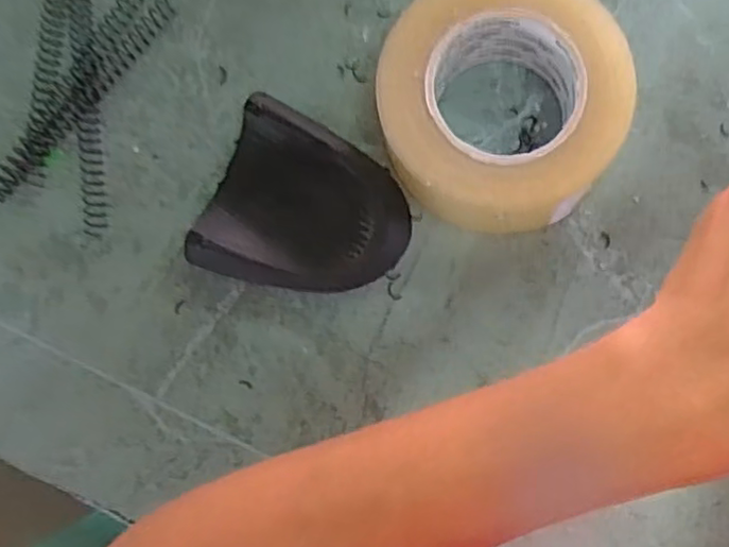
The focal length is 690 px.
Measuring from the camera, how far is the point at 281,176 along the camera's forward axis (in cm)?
38.5

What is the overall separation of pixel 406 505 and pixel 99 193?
0.987 ft

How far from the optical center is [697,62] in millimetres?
395

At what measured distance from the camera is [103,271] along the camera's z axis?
41.4 cm

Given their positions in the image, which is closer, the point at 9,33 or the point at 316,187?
the point at 316,187

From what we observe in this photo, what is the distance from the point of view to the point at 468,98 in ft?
1.33

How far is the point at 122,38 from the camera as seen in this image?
17.48 inches

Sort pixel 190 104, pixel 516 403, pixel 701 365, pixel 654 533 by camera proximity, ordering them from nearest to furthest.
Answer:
1. pixel 701 365
2. pixel 516 403
3. pixel 654 533
4. pixel 190 104

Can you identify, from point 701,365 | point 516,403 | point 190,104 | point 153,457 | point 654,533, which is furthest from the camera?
point 190,104

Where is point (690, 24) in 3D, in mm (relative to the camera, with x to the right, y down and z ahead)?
(193, -146, 398)

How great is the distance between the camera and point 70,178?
0.43 meters

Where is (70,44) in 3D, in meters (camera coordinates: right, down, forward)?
(-0.177, -0.139, 0.445)

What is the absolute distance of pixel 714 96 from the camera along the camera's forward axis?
39.1 centimetres

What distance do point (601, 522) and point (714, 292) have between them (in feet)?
0.70

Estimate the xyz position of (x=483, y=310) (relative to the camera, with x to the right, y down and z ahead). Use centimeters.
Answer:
(6.7, 2.1, 38.4)

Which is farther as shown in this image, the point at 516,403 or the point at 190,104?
the point at 190,104

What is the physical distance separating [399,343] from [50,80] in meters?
0.27

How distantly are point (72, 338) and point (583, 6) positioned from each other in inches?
13.14

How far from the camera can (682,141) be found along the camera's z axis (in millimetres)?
387

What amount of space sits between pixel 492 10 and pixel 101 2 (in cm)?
24.5

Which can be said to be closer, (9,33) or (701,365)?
(701,365)

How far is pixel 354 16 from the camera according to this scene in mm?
428

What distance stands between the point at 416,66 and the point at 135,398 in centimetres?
23.7
